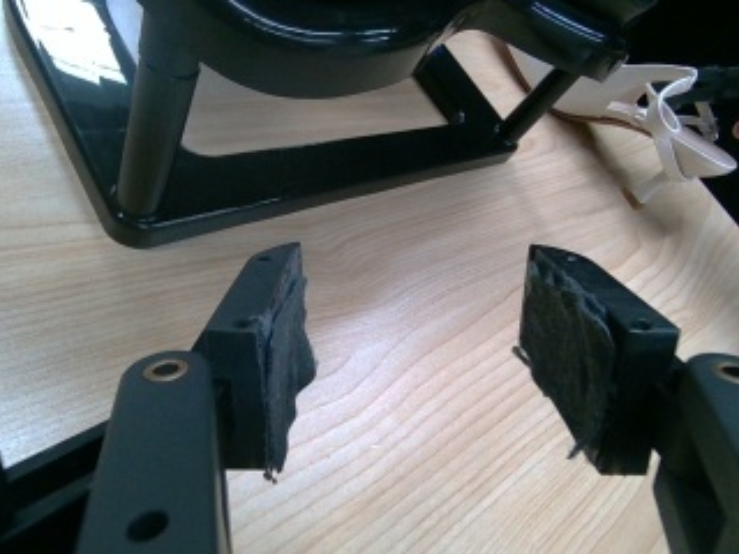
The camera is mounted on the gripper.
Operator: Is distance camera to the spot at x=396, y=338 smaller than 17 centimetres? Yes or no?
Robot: No.
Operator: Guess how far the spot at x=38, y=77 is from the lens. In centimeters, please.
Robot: Approx. 19.7 centimetres.
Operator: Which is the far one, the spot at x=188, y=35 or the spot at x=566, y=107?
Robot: The spot at x=566, y=107.
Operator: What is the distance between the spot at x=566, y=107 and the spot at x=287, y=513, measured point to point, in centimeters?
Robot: Approx. 38.5 centimetres.
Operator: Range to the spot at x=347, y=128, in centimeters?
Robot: Approx. 28.2 centimetres.
